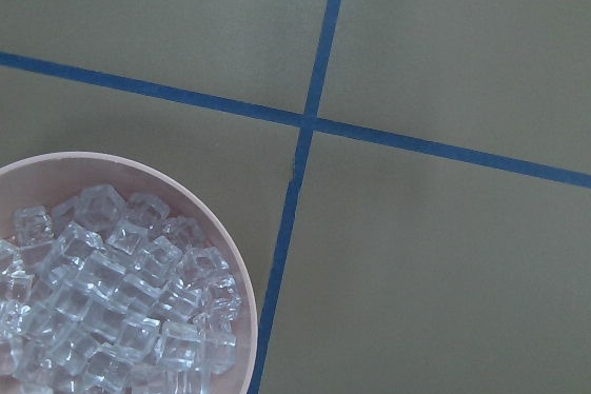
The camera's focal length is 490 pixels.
Find the true width of the ice located at (x=33, y=224). Roughly is fine.
24 mm.
